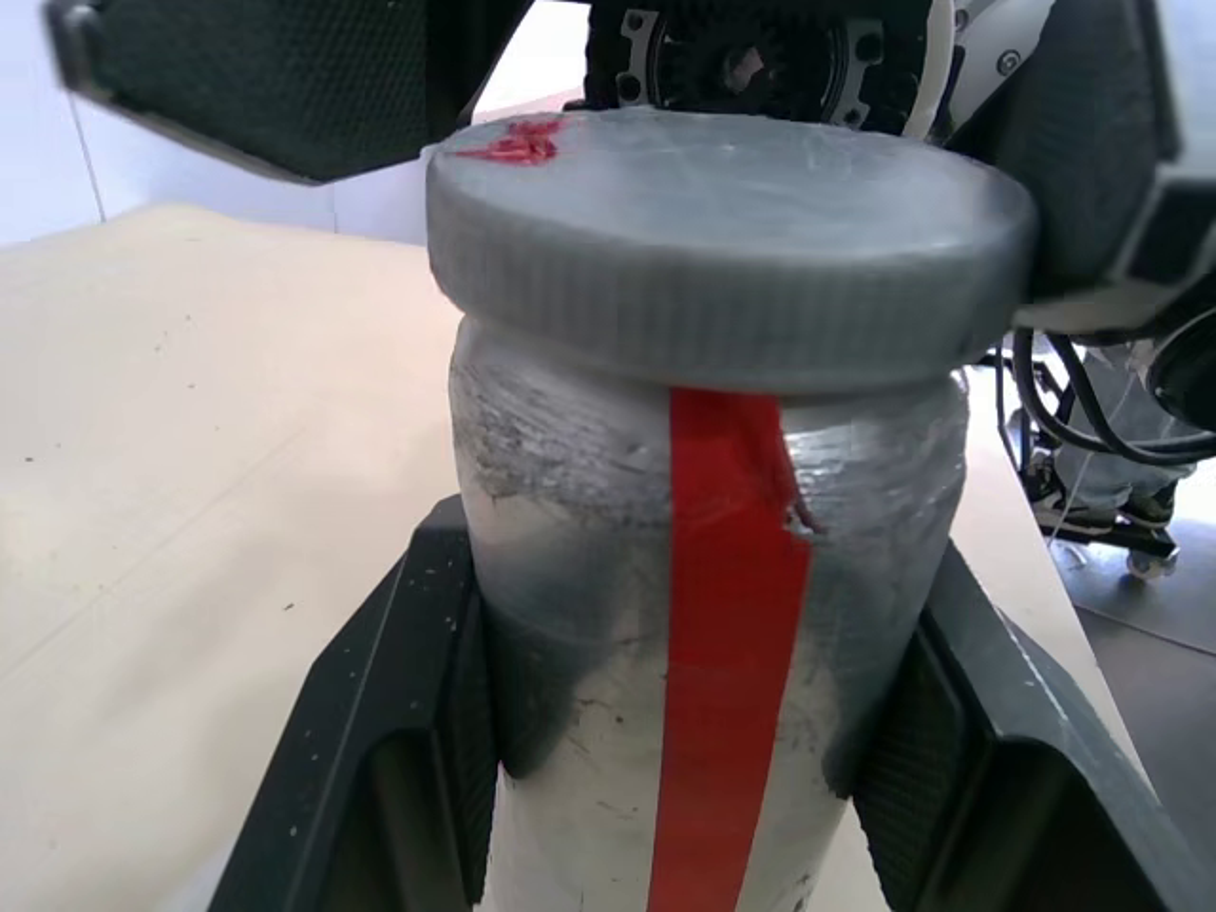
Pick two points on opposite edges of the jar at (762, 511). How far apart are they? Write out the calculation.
Actual span ≈ 4.1 cm
Edge pixels: (466, 511), (952, 511)
Apparent span = 952 - 466 = 486 px
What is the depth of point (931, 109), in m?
0.128
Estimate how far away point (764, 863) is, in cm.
7.4
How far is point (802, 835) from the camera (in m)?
0.075
